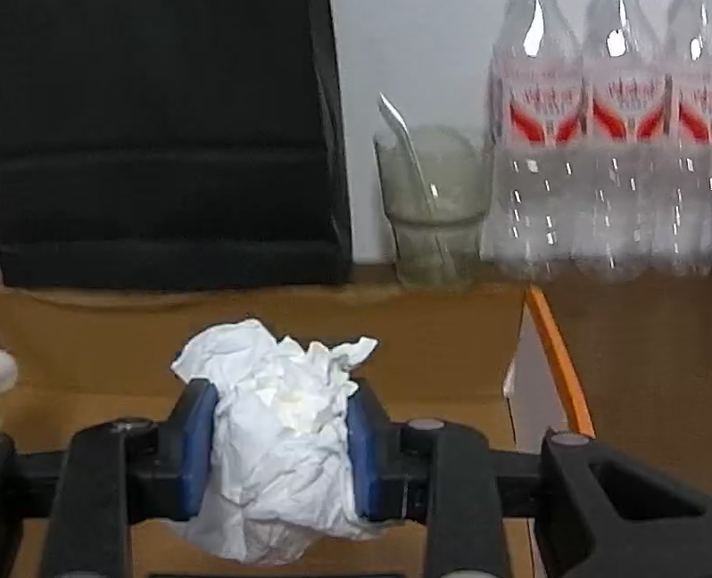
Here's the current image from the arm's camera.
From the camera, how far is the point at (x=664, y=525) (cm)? 6.7
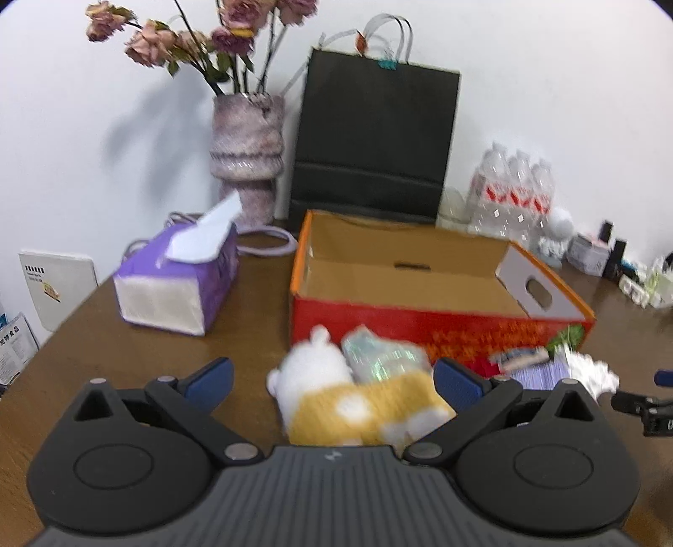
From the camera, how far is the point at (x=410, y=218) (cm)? 52.6
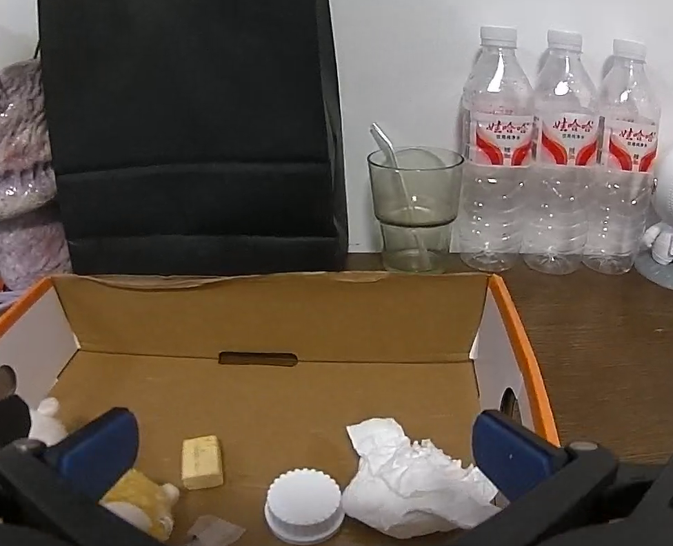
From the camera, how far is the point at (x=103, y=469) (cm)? 10.2
